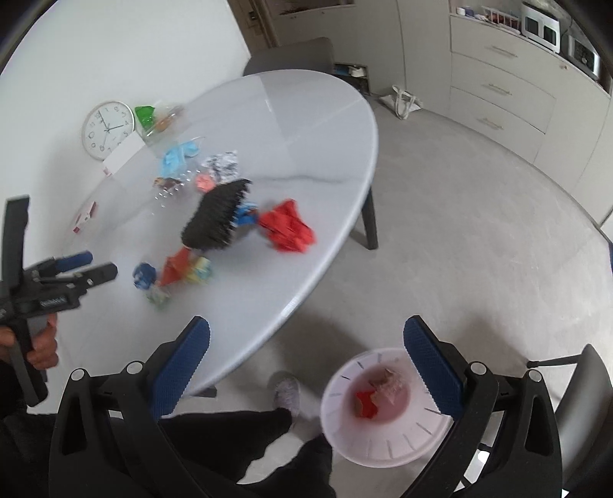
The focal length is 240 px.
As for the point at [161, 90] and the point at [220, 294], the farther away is the point at [161, 90].
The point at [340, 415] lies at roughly 43.7 cm from the camera.
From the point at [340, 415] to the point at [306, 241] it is 42.0 cm.
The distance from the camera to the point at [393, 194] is 120.8 cm.
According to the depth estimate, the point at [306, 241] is 27.9 cm from the camera.
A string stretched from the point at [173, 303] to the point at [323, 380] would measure 74.9 cm.
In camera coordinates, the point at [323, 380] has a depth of 84.3 cm.
